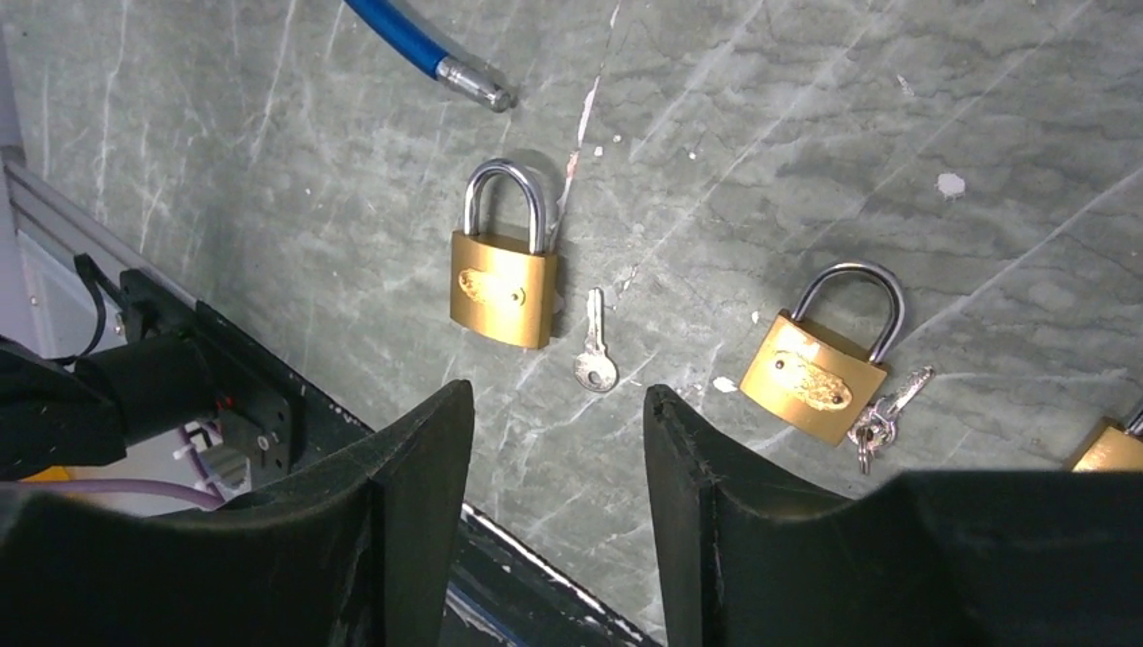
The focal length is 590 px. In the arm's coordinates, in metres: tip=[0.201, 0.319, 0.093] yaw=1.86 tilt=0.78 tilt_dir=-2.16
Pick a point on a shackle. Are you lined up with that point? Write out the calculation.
Shackle: at (863, 268)
Spot straight below the gripper: (686, 316)
Offset right in the picture ~ 0.058 m
Offset up in the picture ~ 0.026 m
Picture right, in the arm's axes = (cos(yaw), sin(yaw)) = (cos(1.86), sin(1.86)) = (-0.285, 0.958)
Picture up, in the arm's axes = (-sin(yaw), cos(yaw)) = (-0.958, -0.285)
Move = offset right * picture right + offset up * picture up = 0.058 * (-0.285, 0.958) + 0.026 * (-0.958, -0.285) = (-0.041, 0.048) m
New position = tip + move = (0.201, 0.319) + (-0.041, 0.048) = (0.160, 0.367) m
Length of the move = sqrt((-0.041)**2 + 0.048**2) = 0.063 m
Lined up (within 0.02 m)? 0.063 >= 0.02, so no
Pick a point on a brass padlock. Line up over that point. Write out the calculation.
Brass padlock: at (812, 380)
Spot straight below the gripper: (686, 316)
Offset right in the picture ~ 0.048 m
Offset up in the picture ~ -0.011 m
Picture right, in the arm's axes = (cos(yaw), sin(yaw)) = (cos(1.86), sin(1.86)) = (-0.285, 0.958)
Picture up, in the arm's axes = (-sin(yaw), cos(yaw)) = (-0.958, -0.285)
Move = offset right * picture right + offset up * picture up = 0.048 * (-0.285, 0.958) + (-0.011) * (-0.958, -0.285) = (-0.003, 0.049) m
New position = tip + move = (0.201, 0.319) + (-0.003, 0.049) = (0.198, 0.368) m
Length of the move = sqrt((-0.003)**2 + 0.049**2) = 0.049 m
Already lined up (within 0.02 m)? 0.049 >= 0.02, so no
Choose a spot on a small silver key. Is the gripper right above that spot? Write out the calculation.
Small silver key: at (597, 374)
Spot straight below the gripper: (686, 316)
Offset right in the picture ~ -0.037 m
Offset up in the picture ~ -0.031 m
Picture right, in the arm's axes = (cos(yaw), sin(yaw)) = (cos(1.86), sin(1.86)) = (-0.285, 0.958)
Picture up, in the arm's axes = (-sin(yaw), cos(yaw)) = (-0.958, -0.285)
Move = offset right * picture right + offset up * picture up = -0.037 * (-0.285, 0.958) + (-0.031) * (-0.958, -0.285) = (0.040, -0.027) m
New position = tip + move = (0.201, 0.319) + (0.040, -0.027) = (0.241, 0.292) m
Length of the move = sqrt(0.040**2 + (-0.027)**2) = 0.048 m
Lined up (within 0.02 m)? 0.048 >= 0.02, so no
